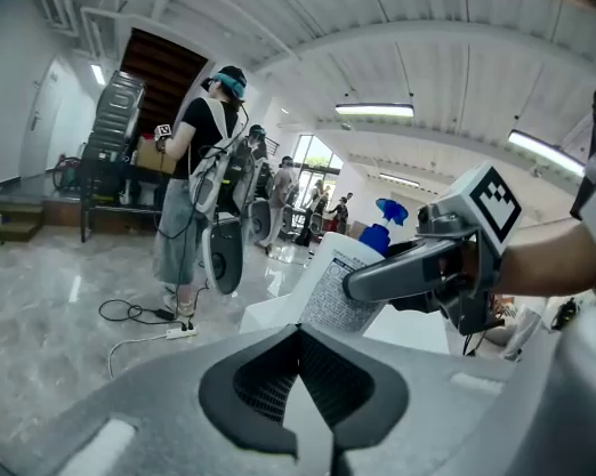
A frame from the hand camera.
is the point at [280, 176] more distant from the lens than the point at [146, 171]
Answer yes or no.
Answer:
yes
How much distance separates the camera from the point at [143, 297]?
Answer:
3.3 feet
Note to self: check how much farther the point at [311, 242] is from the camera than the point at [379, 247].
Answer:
14.8 feet
